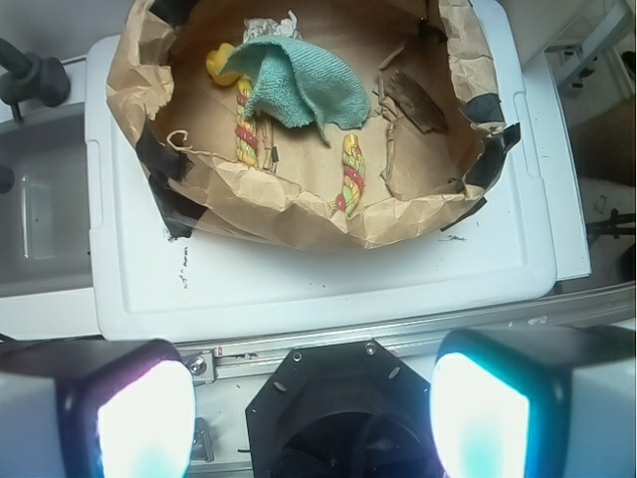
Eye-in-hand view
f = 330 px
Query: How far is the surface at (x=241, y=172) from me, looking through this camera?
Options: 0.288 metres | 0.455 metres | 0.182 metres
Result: 0.182 metres
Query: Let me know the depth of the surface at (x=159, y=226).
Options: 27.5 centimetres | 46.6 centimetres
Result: 27.5 centimetres
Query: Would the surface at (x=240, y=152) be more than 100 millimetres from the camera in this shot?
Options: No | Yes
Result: Yes
